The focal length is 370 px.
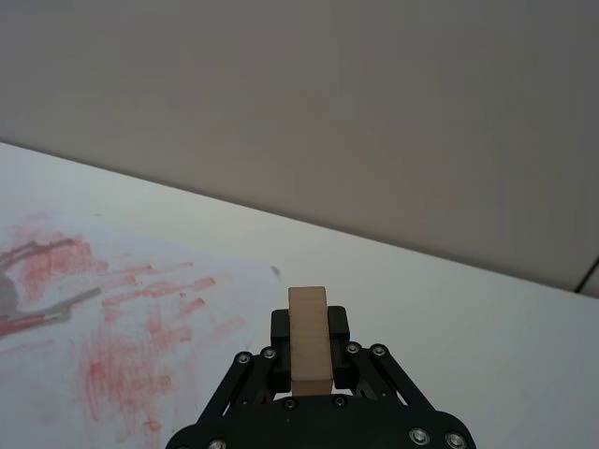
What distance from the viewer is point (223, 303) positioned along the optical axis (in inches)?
12.58

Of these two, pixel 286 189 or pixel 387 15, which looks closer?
pixel 387 15

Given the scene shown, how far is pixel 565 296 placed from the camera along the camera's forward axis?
35.4 cm

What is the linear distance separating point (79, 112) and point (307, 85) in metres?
0.293

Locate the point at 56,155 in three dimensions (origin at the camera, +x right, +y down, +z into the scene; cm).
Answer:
(-32.7, -9.2, 48.7)

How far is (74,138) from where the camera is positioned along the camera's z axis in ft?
1.513

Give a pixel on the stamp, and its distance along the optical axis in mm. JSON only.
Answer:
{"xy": [308, 335], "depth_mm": 152}

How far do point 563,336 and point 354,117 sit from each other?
10.63 inches

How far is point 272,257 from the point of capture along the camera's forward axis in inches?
14.18

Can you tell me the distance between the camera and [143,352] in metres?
0.285

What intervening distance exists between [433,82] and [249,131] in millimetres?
179

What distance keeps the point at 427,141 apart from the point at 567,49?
0.371ft

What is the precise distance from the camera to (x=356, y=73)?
0.309 meters

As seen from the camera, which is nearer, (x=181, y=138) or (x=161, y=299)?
(x=161, y=299)

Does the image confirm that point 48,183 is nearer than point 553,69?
No

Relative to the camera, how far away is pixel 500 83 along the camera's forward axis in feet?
0.915

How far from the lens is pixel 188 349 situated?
289 mm

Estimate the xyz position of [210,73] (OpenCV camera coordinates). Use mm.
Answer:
(-88, -145, 352)
